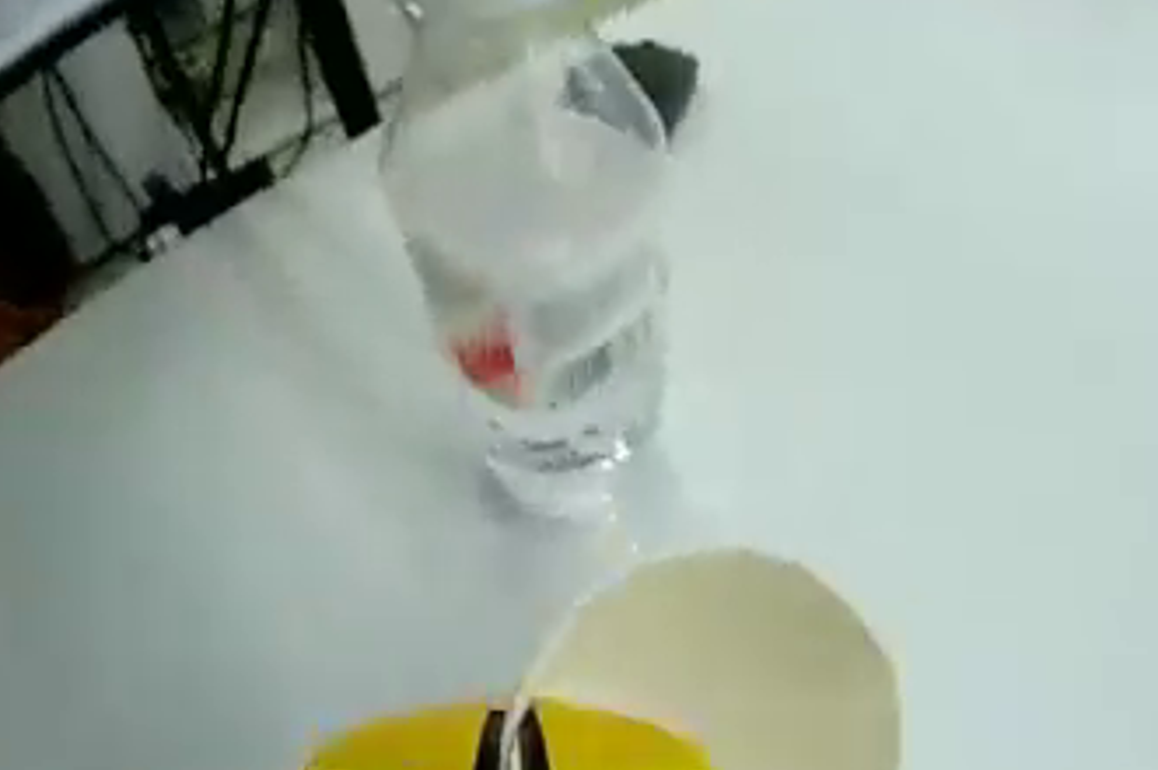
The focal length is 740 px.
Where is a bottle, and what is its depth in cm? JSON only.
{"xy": [523, 159], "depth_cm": 13.4}
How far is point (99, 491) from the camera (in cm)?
26.9
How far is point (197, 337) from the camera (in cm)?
31.6
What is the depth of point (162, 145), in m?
1.496
